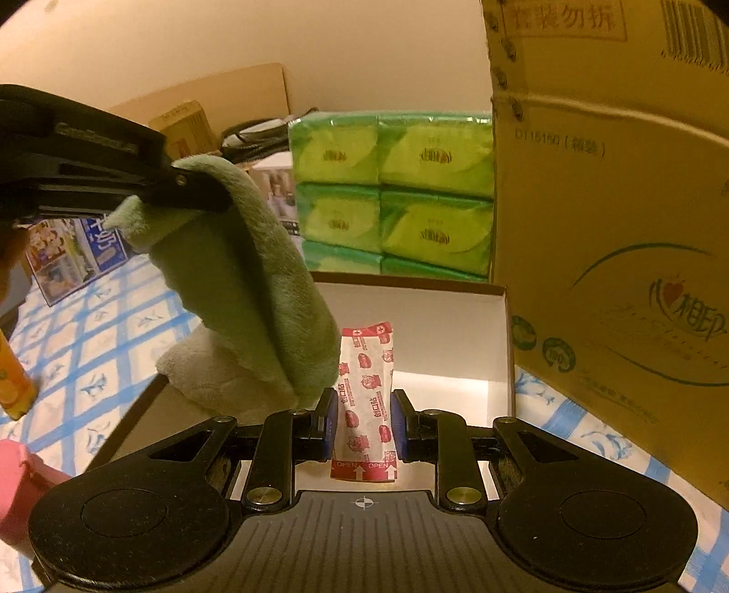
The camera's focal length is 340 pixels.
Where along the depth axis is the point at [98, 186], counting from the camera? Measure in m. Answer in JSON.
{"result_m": 0.088}
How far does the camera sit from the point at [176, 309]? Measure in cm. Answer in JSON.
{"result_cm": 51.8}
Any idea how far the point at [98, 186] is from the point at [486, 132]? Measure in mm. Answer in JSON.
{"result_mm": 305}
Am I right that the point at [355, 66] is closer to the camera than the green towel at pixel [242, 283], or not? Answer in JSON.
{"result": false}
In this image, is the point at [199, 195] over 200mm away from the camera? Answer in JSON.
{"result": false}
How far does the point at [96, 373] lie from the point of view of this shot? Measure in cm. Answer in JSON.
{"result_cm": 40.2}
